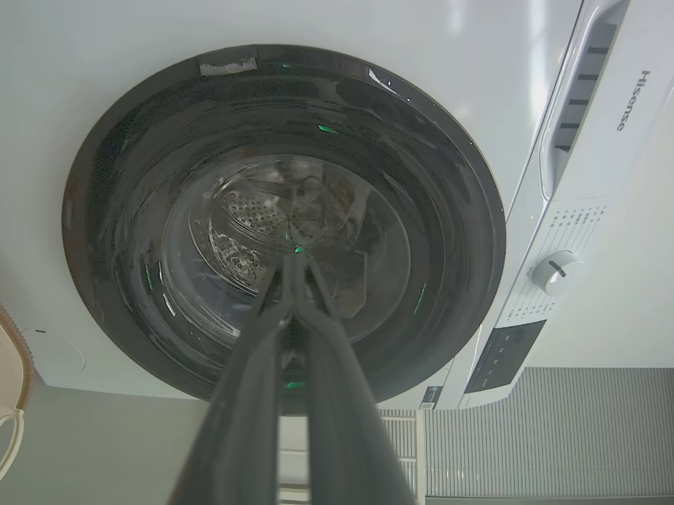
which is nearer, pixel (486, 123) or pixel (145, 410)
=> pixel (486, 123)
how far apart pixel (357, 87) and pixel (421, 240)
I need it in centimeters. Round it. Number only.
=> 18
Which is farther from the spot the photo was taken from, pixel (357, 87) or pixel (492, 346)?
=> pixel (492, 346)
Roughly how much farther back than pixel (421, 240) is pixel (416, 395), in centimeters? Round it. Number only.
=> 20
Could you work out the distance between pixel (416, 395) and pixel (617, 85), in centimeters? Round it. Number only.
=> 50
What's the 3D distance pixel (492, 346) to pixel (145, 410), in centimeters? Round it. Number only.
=> 90
Camera distance of pixel (617, 85), in centimeters? Round it. Number only.
=> 33
